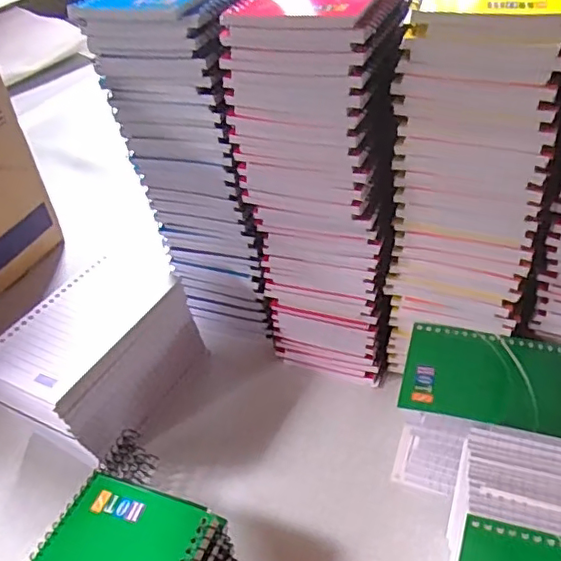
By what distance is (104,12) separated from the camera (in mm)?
343

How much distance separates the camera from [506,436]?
339 millimetres

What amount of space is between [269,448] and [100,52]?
299mm

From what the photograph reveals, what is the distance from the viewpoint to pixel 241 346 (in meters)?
0.509

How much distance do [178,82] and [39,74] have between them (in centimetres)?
81.3

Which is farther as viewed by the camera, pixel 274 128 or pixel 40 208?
pixel 40 208

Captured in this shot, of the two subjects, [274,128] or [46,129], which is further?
[46,129]

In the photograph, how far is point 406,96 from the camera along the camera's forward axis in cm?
32.2

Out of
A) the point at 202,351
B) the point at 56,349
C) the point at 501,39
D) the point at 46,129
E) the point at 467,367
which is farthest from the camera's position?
the point at 46,129

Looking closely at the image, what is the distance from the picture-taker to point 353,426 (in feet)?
1.450

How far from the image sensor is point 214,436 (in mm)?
452

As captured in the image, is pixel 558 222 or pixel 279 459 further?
pixel 279 459

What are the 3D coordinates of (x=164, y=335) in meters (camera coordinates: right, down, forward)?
(-0.088, 0.042, 0.440)

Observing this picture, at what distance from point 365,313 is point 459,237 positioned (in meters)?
0.095

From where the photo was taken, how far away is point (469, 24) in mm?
300

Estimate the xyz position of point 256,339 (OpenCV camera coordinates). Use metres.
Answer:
(-0.021, 0.052, 0.510)

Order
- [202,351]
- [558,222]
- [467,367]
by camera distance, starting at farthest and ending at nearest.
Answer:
[202,351] → [467,367] → [558,222]

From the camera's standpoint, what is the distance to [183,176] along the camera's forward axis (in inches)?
16.58

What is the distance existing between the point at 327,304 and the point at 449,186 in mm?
136

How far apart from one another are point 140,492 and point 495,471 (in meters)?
0.211

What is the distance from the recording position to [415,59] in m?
0.312

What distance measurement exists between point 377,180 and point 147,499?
0.245 m

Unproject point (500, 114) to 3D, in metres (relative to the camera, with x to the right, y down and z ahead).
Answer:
(0.120, -0.091, 0.307)
